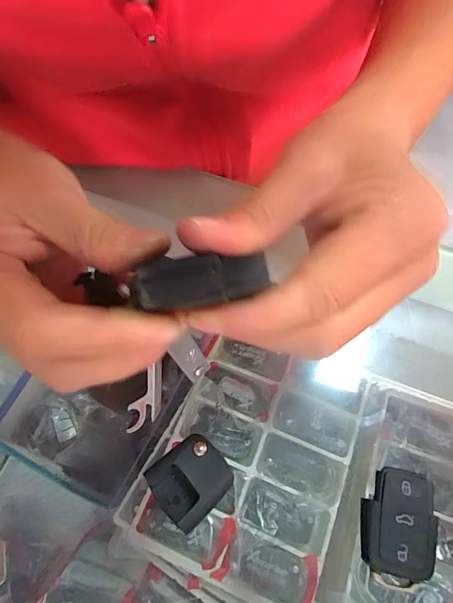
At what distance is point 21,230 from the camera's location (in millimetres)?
127

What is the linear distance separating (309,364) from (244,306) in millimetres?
317

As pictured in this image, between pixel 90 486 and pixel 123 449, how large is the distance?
5.2 cm

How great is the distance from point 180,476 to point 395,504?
10.3 cm

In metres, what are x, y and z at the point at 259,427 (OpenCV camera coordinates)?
(0.034, 0.129, 0.379)

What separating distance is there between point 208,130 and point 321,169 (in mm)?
157

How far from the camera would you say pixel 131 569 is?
37.8 cm

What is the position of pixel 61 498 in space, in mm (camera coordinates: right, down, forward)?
(-200, 238, 448)

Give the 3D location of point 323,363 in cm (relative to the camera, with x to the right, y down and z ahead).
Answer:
(10.7, 6.8, 40.5)

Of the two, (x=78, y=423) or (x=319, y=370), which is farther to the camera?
(x=78, y=423)

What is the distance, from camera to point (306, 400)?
0.389 metres

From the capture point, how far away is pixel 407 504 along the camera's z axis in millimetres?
172

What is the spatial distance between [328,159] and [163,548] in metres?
0.360

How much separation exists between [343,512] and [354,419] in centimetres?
8.6

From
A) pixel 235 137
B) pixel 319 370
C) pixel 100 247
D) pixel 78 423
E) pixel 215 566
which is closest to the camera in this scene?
pixel 100 247

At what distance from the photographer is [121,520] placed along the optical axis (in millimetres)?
359

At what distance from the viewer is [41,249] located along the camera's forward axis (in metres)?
0.131

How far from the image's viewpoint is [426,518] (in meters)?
0.171

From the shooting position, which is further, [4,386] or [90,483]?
[4,386]

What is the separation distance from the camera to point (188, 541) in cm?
33.7

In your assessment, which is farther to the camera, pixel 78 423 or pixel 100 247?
pixel 78 423

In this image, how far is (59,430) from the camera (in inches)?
17.67

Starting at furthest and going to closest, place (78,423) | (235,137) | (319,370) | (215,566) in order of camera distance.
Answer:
1. (78,423)
2. (319,370)
3. (215,566)
4. (235,137)
